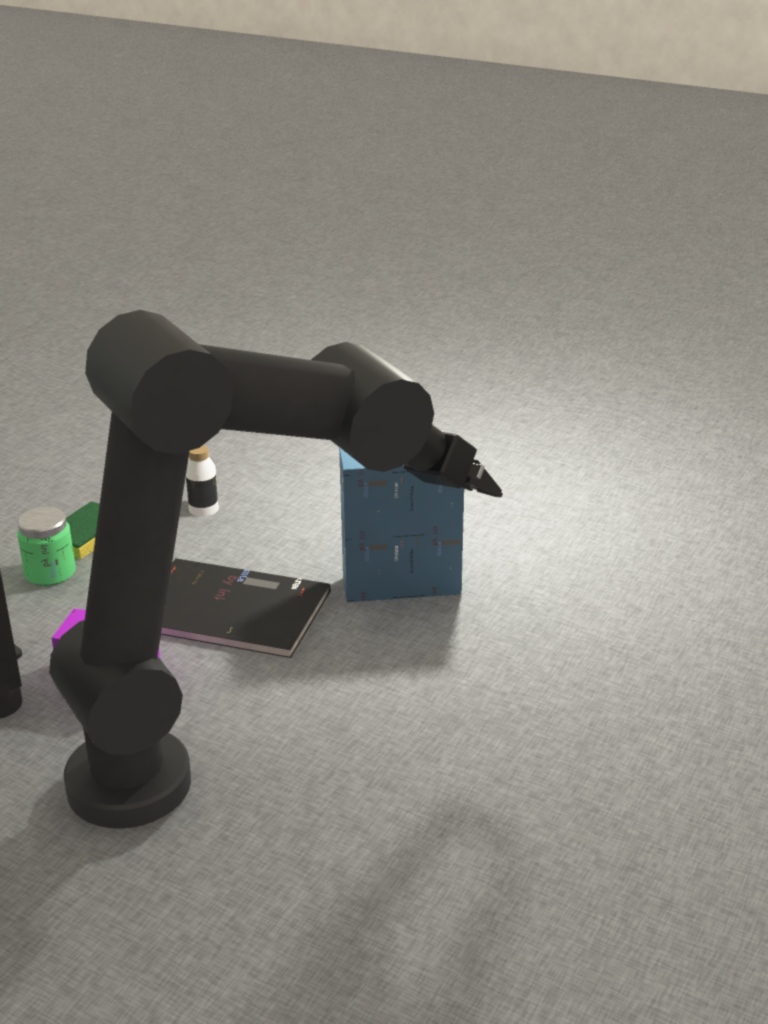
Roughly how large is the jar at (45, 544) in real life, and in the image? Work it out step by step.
Real size ≈ 11.0 cm
Endpoints: (39, 507), (52, 584)
Apparent size = √((52 − 39)² + (584 − 507)²) = 78 px
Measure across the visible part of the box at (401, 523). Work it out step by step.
Real size ≈ 16.6 cm
Endpoints: (341, 525), (463, 521)
Apparent size = √((463 − 341)² + (525 − 521)²) = 122 px
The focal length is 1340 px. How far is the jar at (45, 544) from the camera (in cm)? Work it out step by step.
Depth = focal length × real size ÷ apparent size = 1340 × 11.0 ÷ 78 = 189.0 cm
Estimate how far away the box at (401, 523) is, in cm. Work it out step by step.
Depth = focal length × real size ÷ apparent size = 1340 × 16.6 ÷ 122 = 182.3 cm
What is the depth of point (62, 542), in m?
1.884
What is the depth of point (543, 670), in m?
1.733
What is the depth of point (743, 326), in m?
2.686
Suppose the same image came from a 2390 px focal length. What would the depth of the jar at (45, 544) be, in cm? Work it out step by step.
Depth = focal length × real size ÷ apparent size = 2390 × 11.0 ÷ 78 = 337.1 cm
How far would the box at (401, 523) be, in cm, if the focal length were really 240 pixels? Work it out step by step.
Depth = focal length × real size ÷ apparent size = 240 × 16.6 ÷ 122 = 32.7 cm
